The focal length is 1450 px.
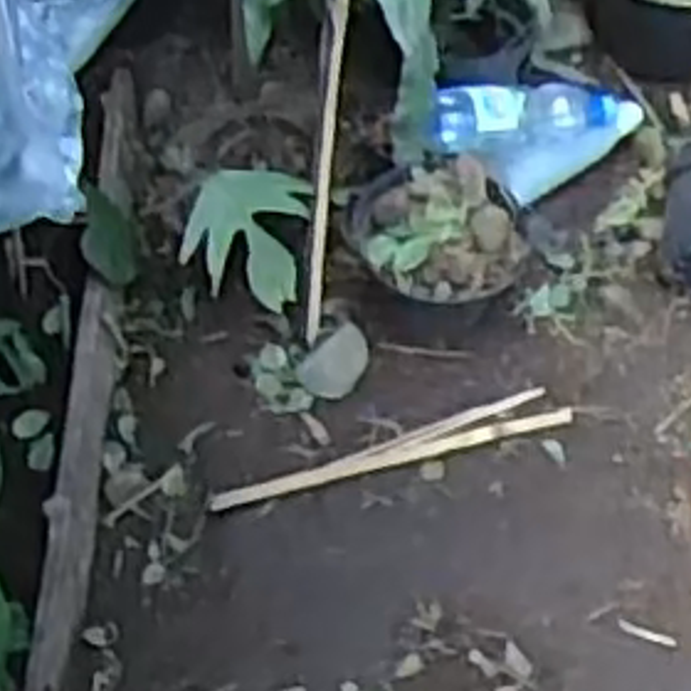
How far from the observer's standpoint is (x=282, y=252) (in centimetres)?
146.6

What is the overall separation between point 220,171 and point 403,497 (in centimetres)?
36.8

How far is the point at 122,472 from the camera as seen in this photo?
4.843 ft

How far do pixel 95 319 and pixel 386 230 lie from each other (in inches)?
12.61

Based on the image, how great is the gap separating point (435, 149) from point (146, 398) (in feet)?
1.286

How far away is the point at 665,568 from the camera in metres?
1.400

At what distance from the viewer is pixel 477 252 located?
144.7 cm

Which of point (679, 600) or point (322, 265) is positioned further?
point (322, 265)

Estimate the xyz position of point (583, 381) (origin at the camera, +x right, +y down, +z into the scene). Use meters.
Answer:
(0.242, 0.036, 1.494)

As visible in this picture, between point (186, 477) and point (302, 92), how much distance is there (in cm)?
48.9

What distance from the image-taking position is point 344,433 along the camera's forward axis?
1469 millimetres

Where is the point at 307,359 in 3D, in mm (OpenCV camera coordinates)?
(-40, 14, 1502)

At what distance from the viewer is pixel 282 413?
1.476 metres

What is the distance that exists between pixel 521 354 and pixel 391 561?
0.862ft

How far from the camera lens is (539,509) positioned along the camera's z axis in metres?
1.427

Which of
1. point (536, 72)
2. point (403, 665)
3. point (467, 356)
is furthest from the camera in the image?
point (536, 72)

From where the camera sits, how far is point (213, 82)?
167.3 cm

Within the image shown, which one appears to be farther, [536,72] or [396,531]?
[536,72]

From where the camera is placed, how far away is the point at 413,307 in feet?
5.006

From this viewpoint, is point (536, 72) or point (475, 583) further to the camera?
point (536, 72)

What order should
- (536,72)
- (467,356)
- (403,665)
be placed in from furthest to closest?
(536,72)
(467,356)
(403,665)

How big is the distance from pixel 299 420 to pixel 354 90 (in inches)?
14.79

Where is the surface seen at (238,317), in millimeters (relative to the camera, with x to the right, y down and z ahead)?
(-113, -30, 1512)
